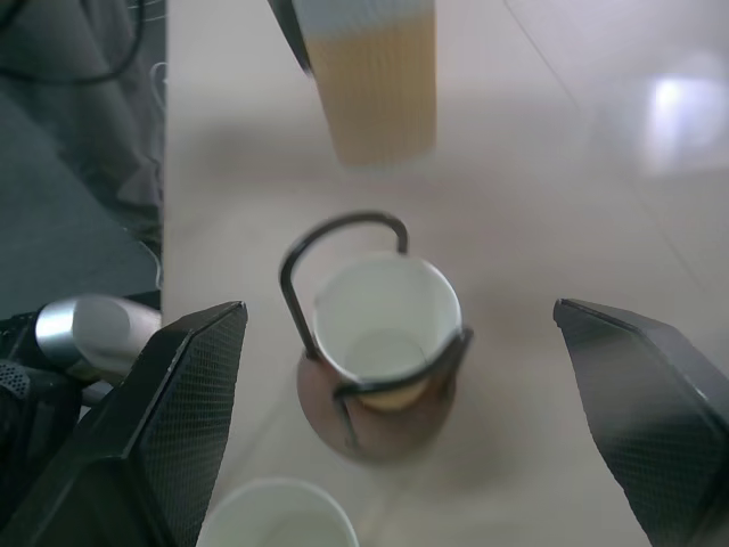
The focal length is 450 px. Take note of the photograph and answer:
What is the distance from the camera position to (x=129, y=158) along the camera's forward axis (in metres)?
1.00

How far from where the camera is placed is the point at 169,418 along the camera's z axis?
0.06 m

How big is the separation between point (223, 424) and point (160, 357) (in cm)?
2.3

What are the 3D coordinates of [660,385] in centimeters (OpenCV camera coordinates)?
(4.6, 1.7, 6.8)

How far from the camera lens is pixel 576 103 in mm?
427

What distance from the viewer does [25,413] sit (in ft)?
1.14

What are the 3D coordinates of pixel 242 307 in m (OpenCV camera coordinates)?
(-0.026, 0.008, 0.101)

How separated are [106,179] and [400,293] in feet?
3.18

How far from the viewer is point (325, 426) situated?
281 millimetres

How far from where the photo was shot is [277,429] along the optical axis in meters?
0.29

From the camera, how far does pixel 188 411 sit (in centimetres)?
7.0

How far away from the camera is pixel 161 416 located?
0.06 metres

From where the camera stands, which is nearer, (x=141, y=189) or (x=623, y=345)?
(x=623, y=345)

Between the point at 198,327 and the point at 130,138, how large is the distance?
3.499 feet

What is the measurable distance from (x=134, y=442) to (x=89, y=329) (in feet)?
1.45

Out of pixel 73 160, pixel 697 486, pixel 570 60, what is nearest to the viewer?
pixel 697 486

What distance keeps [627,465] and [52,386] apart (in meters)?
0.44

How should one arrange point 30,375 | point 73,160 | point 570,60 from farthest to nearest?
point 73,160, point 570,60, point 30,375

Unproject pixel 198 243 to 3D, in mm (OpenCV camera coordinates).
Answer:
(-130, -24, 365)

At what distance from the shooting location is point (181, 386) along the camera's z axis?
0.07m

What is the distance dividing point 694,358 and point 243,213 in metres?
0.35

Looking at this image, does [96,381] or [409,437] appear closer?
[409,437]
